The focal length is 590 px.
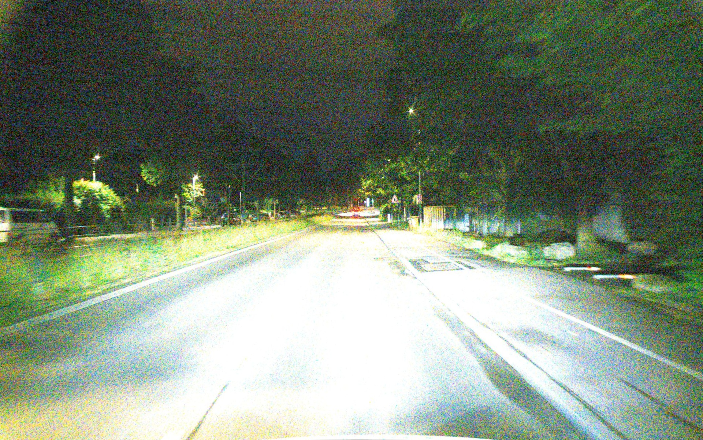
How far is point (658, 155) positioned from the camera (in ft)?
29.1

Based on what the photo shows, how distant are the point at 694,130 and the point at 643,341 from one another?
109 inches

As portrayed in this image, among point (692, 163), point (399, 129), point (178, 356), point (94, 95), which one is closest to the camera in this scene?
point (178, 356)

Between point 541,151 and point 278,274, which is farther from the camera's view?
point 541,151

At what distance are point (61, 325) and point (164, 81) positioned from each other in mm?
42831

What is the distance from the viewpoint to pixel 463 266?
1597cm

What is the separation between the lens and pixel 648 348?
619cm

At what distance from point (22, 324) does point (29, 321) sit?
183mm

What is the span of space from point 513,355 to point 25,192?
49033 mm

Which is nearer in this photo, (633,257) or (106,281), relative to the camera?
(106,281)

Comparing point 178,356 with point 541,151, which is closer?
point 178,356

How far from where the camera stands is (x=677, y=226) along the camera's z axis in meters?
8.01

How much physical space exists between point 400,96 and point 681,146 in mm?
46077

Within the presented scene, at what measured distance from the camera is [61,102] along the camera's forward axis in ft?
93.8

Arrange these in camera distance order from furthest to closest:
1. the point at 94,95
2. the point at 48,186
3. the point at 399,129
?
the point at 399,129 → the point at 48,186 → the point at 94,95

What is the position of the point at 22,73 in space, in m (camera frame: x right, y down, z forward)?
(-16.07, -6.51, 28.34)

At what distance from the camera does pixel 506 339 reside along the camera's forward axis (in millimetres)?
6945

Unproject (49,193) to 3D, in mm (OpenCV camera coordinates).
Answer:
(-24142, -1750, 46313)

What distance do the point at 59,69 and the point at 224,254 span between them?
14269 millimetres

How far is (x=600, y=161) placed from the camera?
19042 mm

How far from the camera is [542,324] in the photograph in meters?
7.67

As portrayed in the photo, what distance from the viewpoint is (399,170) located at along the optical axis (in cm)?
5090

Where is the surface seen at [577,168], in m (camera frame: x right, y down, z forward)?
(7.32, -1.51, 19.64)
